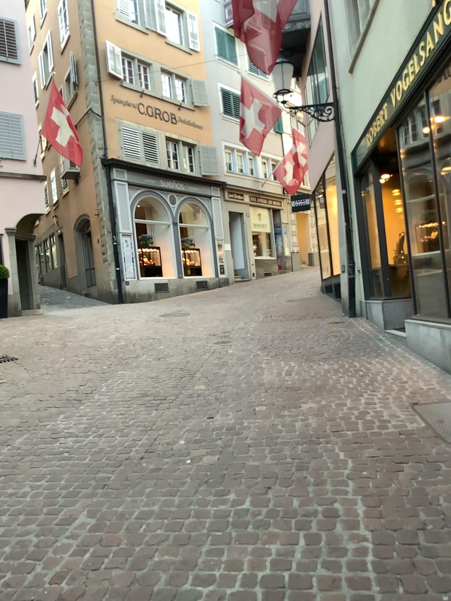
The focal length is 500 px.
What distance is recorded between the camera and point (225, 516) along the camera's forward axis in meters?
2.48

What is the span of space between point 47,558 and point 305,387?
2.81 m

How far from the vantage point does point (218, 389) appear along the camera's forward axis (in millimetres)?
4895

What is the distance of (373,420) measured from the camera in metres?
3.58

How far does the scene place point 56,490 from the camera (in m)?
2.99

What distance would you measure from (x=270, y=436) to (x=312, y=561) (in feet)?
4.67

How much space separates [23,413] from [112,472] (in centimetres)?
185

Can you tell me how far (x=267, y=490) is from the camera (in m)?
2.70

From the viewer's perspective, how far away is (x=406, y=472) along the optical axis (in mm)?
2738

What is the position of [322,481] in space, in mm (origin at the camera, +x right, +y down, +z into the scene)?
(534, 1028, 2730)

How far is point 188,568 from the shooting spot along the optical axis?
2119 mm

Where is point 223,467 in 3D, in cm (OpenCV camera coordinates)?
(-1, 107, 306)

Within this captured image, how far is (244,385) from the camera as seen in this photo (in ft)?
16.2

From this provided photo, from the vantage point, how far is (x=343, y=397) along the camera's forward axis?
13.8 feet

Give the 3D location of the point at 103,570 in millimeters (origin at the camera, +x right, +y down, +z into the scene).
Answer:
(-528, 1206, 2170)

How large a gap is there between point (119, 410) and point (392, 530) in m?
2.83
